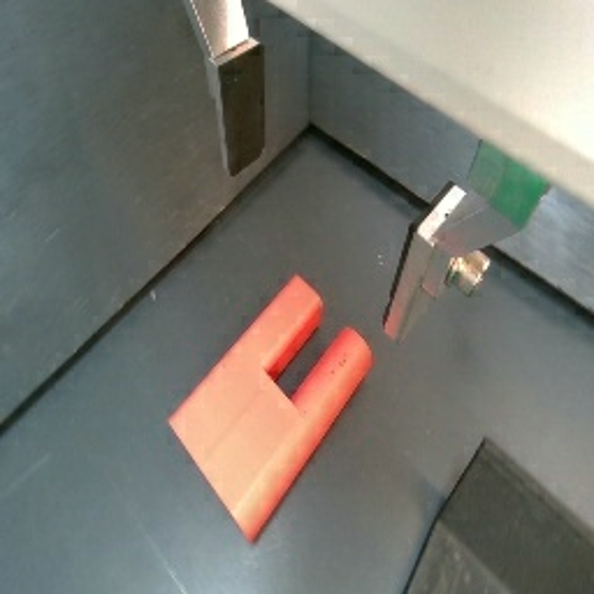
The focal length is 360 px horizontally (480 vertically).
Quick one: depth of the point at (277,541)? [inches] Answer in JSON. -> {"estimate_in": 7}
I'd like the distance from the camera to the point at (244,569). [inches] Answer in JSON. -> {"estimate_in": 7}
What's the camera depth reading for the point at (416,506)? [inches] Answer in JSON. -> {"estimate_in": 8}
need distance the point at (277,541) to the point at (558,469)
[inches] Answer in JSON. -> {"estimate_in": 6}
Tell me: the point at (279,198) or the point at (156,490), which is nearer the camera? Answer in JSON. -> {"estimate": "point at (156,490)"}
